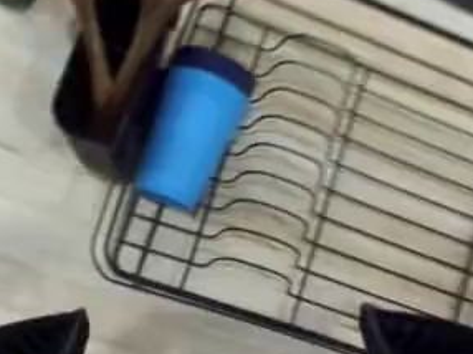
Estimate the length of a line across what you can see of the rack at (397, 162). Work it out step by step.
True size ≈ 35.4 cm
Edge pixels: (307, 339), (407, 17)
Size in the image = √((407 - 307)² + (339 - 17)²) = 337 px
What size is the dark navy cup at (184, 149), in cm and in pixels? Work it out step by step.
True size ≈ 12.4 cm
Edge pixels: (164, 204), (221, 55)
Size in the image = √((221 - 164)² + (204 - 55)²) = 160 px
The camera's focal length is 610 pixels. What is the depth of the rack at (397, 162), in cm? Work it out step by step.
Depth = focal length · true size / size in the image = 610 · 35.4 / 337 = 64.1 cm
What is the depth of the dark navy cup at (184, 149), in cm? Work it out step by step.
Depth = focal length · true size / size in the image = 610 · 12.4 / 160 = 47.3 cm
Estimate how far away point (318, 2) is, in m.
0.615
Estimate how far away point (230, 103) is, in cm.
47.6
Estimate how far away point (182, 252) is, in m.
0.565
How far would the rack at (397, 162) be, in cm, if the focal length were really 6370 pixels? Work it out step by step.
Depth = focal length · true size / size in the image = 6370 · 35.4 / 337 = 669.1 cm
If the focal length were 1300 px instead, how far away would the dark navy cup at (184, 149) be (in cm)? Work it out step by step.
Depth = focal length · true size / size in the image = 1300 · 12.4 / 160 = 100.8 cm
